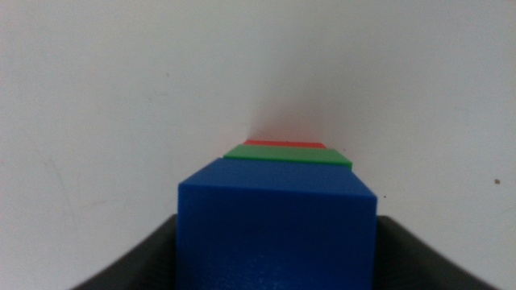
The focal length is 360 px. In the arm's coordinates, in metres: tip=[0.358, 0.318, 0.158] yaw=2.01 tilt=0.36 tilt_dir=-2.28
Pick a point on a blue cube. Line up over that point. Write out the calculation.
Blue cube: at (278, 234)
Going straight down, the gripper lands at: (278, 241)
Error right in the picture: about 0.002 m
Error up in the picture: about 0.009 m
Picture right, in the arm's axes = (cos(yaw), sin(yaw)) = (cos(2.01), sin(2.01)) = (-0.425, 0.905)
Picture up, in the arm's axes = (-sin(yaw), cos(yaw)) = (-0.905, -0.425)
Move = error right * picture right + error up * picture up = 0.002 * (-0.425, 0.905) + 0.009 * (-0.905, -0.425) = (-0.009, -0.002) m
Goal = tip + move = (0.358, 0.318) + (-0.009, -0.002) = (0.349, 0.316) m
Length of the move = sqrt((-0.009)^2 + (-0.002)^2) = 0.009 m
Lined up before moving (within 0.02 m)? 0.009 < 0.02, so yes
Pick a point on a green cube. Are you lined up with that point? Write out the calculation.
Green cube: at (288, 155)
Going straight down, the gripper lands at: (278, 241)
Error right in the picture: about -0.001 m
Error up in the picture: about 0.026 m
Picture right, in the arm's axes = (cos(yaw), sin(yaw)) = (cos(2.01), sin(2.01)) = (-0.425, 0.905)
Picture up, in the arm's axes = (-sin(yaw), cos(yaw)) = (-0.905, -0.425)
Move = error right * picture right + error up * picture up = -0.001 * (-0.425, 0.905) + 0.026 * (-0.905, -0.425) = (-0.023, -0.012) m
Goal = tip + move = (0.358, 0.318) + (-0.023, -0.012) = (0.335, 0.306) m
Length of the move = sqrt((-0.023)^2 + (-0.012)^2) = 0.026 m
Lined up (within 0.02 m)? 0.026 >= 0.02, so no
